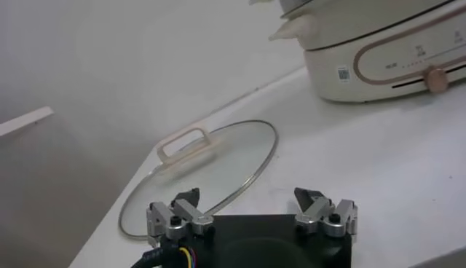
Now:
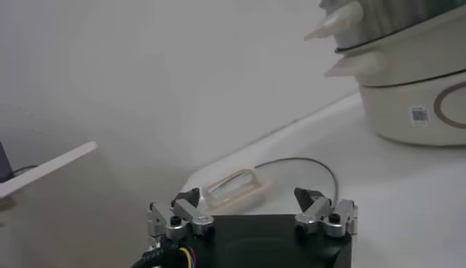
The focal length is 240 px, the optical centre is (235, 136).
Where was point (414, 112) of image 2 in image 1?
[339, 71]
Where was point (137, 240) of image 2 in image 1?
[105, 208]
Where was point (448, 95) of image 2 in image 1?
[363, 55]
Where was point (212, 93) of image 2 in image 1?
[174, 61]
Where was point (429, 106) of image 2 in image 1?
[350, 65]
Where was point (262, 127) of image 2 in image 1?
[224, 95]
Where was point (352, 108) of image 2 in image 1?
[305, 76]
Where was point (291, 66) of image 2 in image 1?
[251, 35]
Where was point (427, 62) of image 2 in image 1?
[346, 24]
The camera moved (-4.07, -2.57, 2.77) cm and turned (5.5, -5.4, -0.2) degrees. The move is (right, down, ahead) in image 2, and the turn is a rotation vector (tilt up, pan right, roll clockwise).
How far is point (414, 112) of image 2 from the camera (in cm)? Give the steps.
Match in image 1: (339, 71)
Lens distortion: small
With the camera's turn undone = (339, 71) rotated by (-5.5, 5.4, 0.2) degrees = (365, 93)
Shift in x = 365 - 414 = -49 px
Pixels from centre = 365 - 235 = 130 px
Depth = (focal length * move right - pixels from centre * move ahead) / shift = (240 * (-4.07) - 130 * 2.77) / (-49) = (-976.8 - 360.1) / (-49) = -1336.9 / (-49) = 27.3 cm
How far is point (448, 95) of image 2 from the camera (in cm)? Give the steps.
Match in image 1: (363, 55)
Lens distortion: small
With the camera's turn undone = (363, 55) rotated by (-5.5, 5.4, 0.2) degrees = (390, 77)
Shift in x = 390 - 448 = -58 px
Pixels from centre = 390 - 235 = 155 px
Depth = (focal length * move right - pixels from centre * move ahead) / shift = (240 * (-4.07) - 155 * 2.77) / (-58) = (-976.8 - 429.35) / (-58) = -1406.15 / (-58) = 24.2 cm
